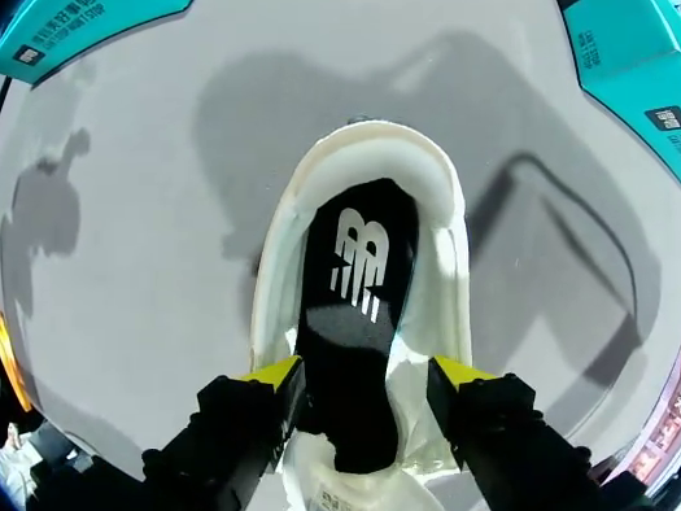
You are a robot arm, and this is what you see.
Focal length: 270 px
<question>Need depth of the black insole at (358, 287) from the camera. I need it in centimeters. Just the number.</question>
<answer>13.7</answer>
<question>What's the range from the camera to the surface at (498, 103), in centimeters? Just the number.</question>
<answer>16.7</answer>
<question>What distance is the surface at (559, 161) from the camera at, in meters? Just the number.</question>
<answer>0.173</answer>
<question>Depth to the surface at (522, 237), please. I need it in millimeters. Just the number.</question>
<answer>182</answer>
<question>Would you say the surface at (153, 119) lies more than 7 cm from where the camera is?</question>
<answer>yes</answer>
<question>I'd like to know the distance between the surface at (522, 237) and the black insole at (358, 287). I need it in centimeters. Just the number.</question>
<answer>14.4</answer>
